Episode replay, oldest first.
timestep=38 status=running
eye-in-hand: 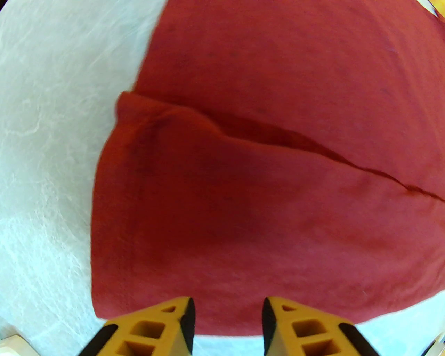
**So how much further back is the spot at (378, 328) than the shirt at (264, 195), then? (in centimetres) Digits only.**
4

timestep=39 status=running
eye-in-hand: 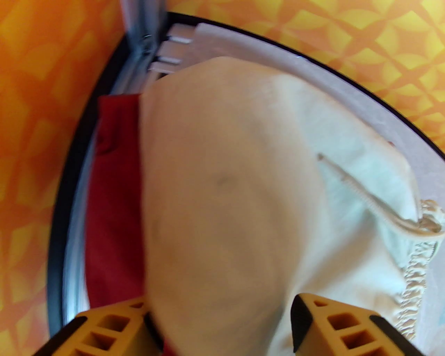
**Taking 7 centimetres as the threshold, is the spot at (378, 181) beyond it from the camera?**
Yes.

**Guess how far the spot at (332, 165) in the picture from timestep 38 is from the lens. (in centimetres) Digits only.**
12

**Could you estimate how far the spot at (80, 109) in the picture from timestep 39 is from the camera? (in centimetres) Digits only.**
16

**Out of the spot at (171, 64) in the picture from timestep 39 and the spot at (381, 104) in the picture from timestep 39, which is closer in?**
spot at (171, 64) in the picture from timestep 39

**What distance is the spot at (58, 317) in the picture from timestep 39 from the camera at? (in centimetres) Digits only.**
16

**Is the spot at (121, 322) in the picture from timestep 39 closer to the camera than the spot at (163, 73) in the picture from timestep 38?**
Yes.

